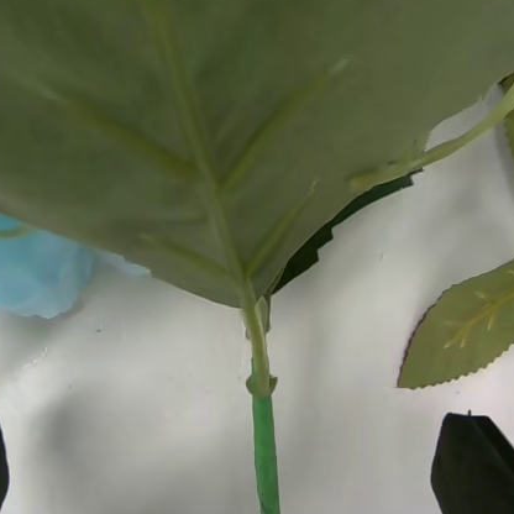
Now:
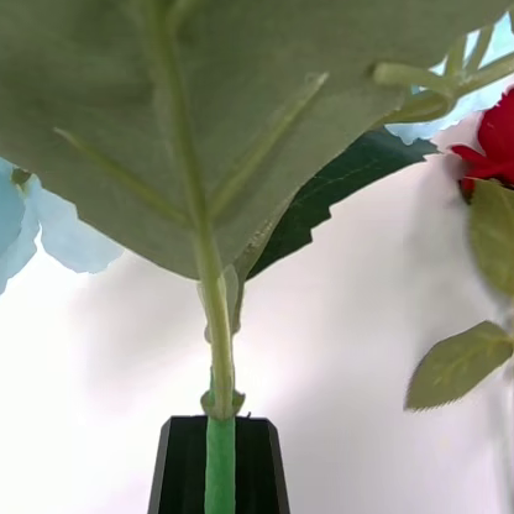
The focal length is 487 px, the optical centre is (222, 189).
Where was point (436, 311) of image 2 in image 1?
[448, 241]
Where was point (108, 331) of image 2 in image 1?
out of view
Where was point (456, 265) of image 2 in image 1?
[479, 172]
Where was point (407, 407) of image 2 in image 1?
[401, 384]
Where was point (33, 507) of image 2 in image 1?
out of view
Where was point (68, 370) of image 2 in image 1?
out of view
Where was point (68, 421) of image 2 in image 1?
out of view
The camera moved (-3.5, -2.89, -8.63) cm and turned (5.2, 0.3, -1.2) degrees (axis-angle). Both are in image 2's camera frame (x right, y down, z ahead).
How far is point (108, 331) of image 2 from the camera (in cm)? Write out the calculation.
Match in image 1: out of view, so can't triangulate
Depth by eye ≈ 20.9 cm
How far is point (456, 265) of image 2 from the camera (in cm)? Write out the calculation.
Match in image 1: (479, 172)
Lens distortion: small
Without the rotation = (479, 172) rotated by (-5.2, -0.3, 1.2) degrees = (476, 222)
Parallax in y = 222 - 265 = -43 px
Pixels from centre = 222 - 189 = 33 px
Depth = (focal length · move down - pixels from centre · move ahead) / parallax = (487 · (-2.89) - 33 · (-8.63)) / (-43) = (-1407.43 - (-284.79)) / (-43) = -1122.64 / (-43) = 26.1 cm
